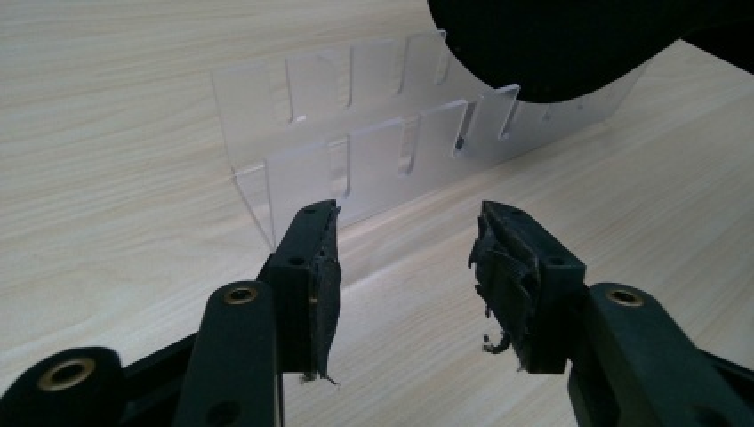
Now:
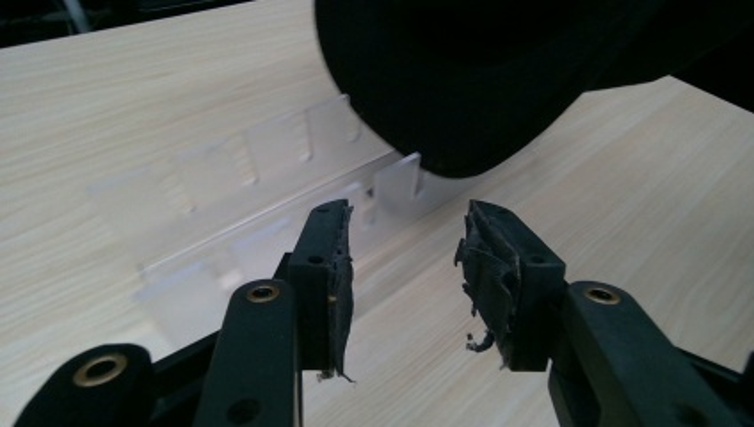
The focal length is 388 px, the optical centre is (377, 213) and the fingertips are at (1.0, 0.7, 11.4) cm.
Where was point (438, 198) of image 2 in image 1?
[519, 145]
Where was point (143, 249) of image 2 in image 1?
[237, 154]
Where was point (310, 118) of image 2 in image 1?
[409, 46]
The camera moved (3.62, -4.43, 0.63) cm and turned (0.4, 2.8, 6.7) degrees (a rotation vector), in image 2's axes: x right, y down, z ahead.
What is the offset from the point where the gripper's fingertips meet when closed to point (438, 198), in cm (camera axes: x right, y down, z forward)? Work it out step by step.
In image 1: (519, 145)
Lens distortion: small
Without the rotation = (519, 145) rotated by (-0.4, -2.8, -6.7) degrees = (489, 134)
Shift in y = 134 - 198 = -64 px
Pixels from centre = 134 - 213 = -79 px
Depth = (focal length × move down - pixels from centre × move ahead) / shift = (388 × (-4.43) - (-79) × 0.63) / (-64) = (-1718.84 - (-49.77)) / (-64) = -1669.07 / (-64) = 26.1 cm
Right of the camera = (x - centre x) × depth / focal length = (438 - 377) × 26.1 / 388 = 4.1 cm
Down from the camera = (y - centre y) × depth / focal length = (198 - 213) × 26.1 / 388 = -1.0 cm
From the fingertips = (right, down, depth) - fingertips = (4.1, -1.0, 26.1) - (1.0, 0.7, 11.4) = (3.1, -1.7, 14.7) cm
Between the fingers? no
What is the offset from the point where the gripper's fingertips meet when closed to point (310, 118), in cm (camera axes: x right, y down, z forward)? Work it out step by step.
In image 1: (409, 46)
Lens distortion: small
Without the rotation = (409, 46) rotated by (-0.4, -2.8, -6.7) degrees = (371, 48)
Shift in y = 48 - 118 = -70 px
Pixels from centre = 48 - 213 = -165 px
Depth = (focal length × move down - pixels from centre × move ahead) / shift = (388 × (-4.43) - (-165) × 0.63) / (-70) = (-1718.84 - (-103.95)) / (-70) = -1614.89 / (-70) = 23.1 cm
Right of the camera = (x - centre x) × depth / focal length = (310 - 377) × 23.1 / 388 = -4.0 cm
Down from the camera = (y - centre y) × depth / focal length = (118 - 213) × 23.1 / 388 = -5.7 cm
From the fingertips = (right, down, depth) - fingertips = (-4.0, -5.7, 23.1) - (1.0, 0.7, 11.4) = (-5.0, -6.4, 11.7) cm
Between the fingers? no
